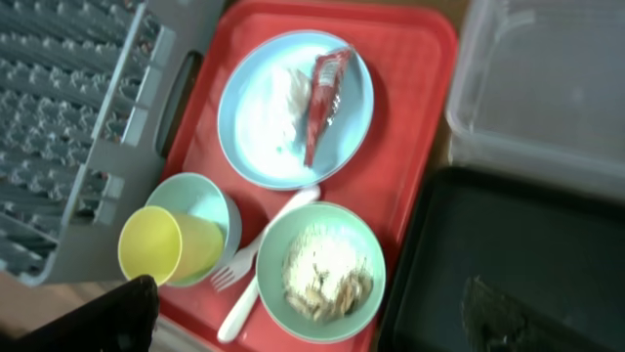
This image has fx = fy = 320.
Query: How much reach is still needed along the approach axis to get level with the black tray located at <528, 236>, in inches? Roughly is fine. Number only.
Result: 6
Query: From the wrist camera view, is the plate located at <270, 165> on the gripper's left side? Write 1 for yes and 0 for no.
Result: 1
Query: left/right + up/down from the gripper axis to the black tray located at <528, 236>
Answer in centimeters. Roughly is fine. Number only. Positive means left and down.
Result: [-19, 9]
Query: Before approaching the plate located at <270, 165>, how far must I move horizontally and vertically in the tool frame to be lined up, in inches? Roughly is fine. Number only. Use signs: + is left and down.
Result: [2, 3]
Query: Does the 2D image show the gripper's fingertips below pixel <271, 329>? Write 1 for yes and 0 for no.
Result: 0
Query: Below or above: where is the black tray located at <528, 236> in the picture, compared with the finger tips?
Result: above
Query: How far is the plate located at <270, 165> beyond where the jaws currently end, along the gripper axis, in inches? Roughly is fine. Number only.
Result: 10
